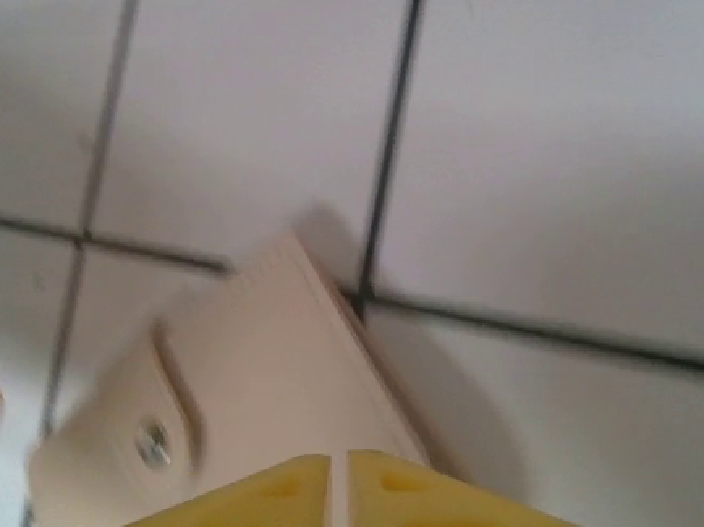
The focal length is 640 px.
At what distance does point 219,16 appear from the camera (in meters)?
0.179

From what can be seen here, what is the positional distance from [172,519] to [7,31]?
0.222m

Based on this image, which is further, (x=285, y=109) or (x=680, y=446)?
(x=285, y=109)

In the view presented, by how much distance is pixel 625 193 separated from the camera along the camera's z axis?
0.125m

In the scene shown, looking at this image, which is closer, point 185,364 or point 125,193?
point 185,364

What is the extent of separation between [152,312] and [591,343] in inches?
4.56

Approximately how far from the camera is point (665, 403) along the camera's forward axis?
0.118m

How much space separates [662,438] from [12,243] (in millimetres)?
201

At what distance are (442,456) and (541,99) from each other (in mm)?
78

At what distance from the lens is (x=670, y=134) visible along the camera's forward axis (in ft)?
0.402

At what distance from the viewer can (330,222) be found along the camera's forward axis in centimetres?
15.5

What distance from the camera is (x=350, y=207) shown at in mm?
153

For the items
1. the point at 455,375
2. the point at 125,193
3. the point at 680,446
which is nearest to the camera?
the point at 680,446

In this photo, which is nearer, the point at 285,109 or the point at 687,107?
the point at 687,107

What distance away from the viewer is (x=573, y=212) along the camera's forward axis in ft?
0.424

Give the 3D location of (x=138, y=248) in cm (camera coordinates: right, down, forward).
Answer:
(-6.3, -0.5, 18.4)

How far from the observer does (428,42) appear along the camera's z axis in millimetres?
148

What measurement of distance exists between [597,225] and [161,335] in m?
0.103

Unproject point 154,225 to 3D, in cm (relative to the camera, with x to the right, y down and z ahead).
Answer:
(-5.7, -1.1, 18.2)

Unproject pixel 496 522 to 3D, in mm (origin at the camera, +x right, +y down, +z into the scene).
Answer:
(16, 28, 70)

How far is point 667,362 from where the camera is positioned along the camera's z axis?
4.69 inches

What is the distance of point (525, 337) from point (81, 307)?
0.438ft

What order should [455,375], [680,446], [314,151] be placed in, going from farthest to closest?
[314,151] → [455,375] → [680,446]
